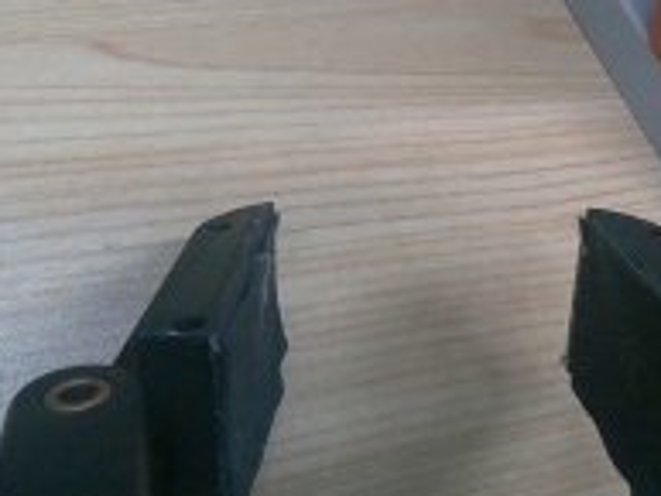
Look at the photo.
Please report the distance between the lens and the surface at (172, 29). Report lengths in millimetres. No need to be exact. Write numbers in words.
One hundred thirty-seven millimetres
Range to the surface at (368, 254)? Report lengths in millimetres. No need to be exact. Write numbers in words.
One hundred twenty-one millimetres
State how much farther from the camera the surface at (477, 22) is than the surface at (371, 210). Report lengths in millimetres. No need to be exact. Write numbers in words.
Thirty-one millimetres
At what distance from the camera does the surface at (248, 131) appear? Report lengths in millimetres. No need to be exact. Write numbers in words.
One hundred twenty-nine millimetres
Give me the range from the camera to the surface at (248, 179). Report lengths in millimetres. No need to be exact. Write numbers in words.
One hundred twenty-three millimetres
